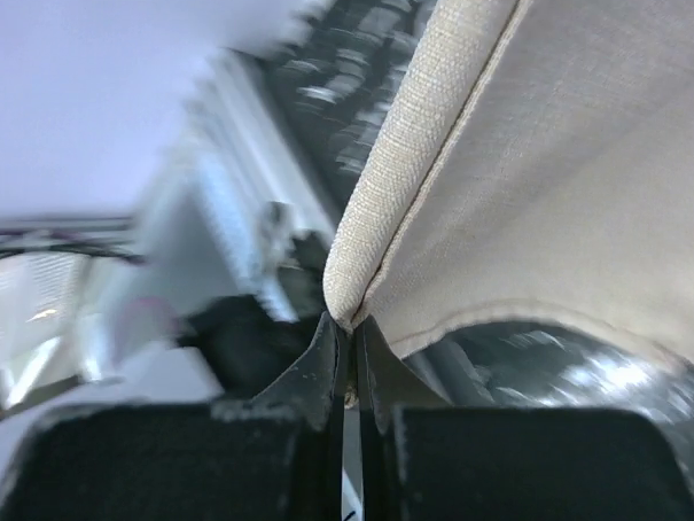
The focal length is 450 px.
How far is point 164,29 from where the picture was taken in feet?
1.336

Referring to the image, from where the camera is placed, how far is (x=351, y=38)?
13.69 inches

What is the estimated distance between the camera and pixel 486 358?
30.7 cm

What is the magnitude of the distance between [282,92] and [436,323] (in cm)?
29.5

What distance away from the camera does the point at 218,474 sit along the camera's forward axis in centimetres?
3.1

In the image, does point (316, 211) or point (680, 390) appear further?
point (316, 211)

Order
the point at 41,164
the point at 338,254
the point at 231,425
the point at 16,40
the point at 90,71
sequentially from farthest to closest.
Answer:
the point at 41,164
the point at 90,71
the point at 16,40
the point at 338,254
the point at 231,425

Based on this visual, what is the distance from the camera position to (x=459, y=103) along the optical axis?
0.099m

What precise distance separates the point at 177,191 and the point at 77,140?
0.107 meters

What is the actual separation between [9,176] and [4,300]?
0.284 m

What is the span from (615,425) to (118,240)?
0.647 metres

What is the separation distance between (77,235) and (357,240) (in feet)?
1.793

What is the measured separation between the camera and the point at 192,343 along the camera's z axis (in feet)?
0.863

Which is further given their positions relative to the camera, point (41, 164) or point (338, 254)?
point (41, 164)

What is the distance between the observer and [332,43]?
0.360 m

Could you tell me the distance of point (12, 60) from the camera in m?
0.366

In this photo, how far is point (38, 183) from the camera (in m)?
0.487

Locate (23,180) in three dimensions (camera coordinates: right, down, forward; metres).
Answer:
(-0.338, -0.083, 0.473)

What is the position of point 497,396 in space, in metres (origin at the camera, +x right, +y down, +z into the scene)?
(0.103, 0.093, 0.304)

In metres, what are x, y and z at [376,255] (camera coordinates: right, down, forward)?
(0.008, -0.001, 0.126)

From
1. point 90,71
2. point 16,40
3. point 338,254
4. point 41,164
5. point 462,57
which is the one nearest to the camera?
point 462,57

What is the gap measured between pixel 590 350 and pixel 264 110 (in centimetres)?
32.8

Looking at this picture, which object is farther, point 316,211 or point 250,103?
point 250,103
